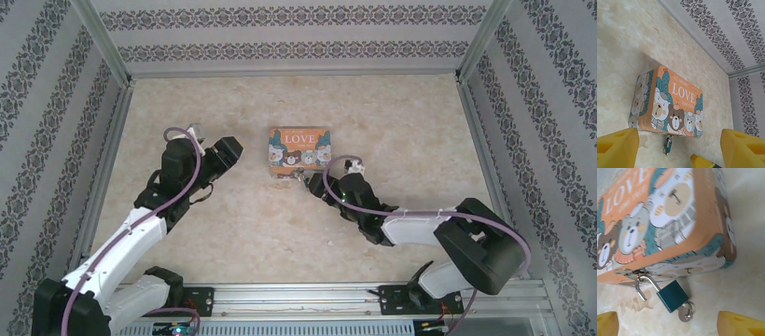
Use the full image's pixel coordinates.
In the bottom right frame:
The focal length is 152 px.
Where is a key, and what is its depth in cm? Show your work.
Pixel: (685, 312)
Edge pixels: (685, 302), (685, 322)
Span in the image = 322 - 302 = 20 px
Actual span ≈ 2.0 cm
Distance = focal length * actual span / span in the image = 152 * 2.0 / 20 = 15.2 cm
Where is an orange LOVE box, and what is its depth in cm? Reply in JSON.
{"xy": [659, 217], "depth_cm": 10.8}
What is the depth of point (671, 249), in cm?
9.9
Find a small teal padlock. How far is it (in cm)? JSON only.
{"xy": [673, 296], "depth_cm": 15.0}
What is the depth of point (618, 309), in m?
0.246
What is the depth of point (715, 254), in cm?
11.5
